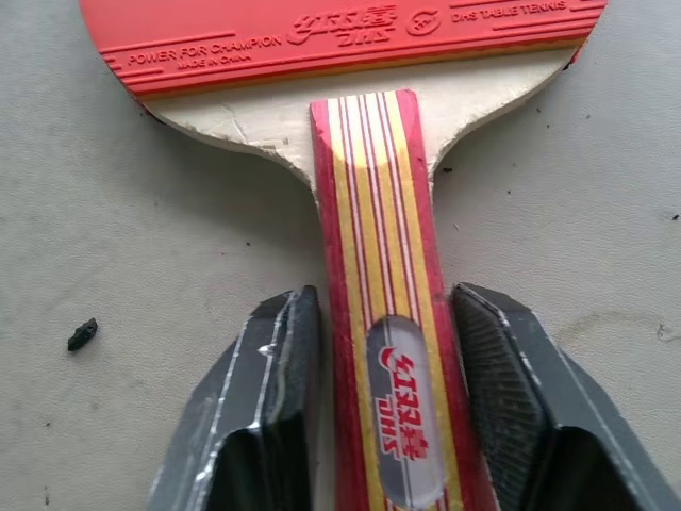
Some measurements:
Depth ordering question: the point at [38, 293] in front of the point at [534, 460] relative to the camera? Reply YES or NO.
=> NO
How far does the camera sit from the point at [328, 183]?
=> 90 mm
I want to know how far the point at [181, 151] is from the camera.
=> 113 mm
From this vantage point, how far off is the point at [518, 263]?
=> 103 mm
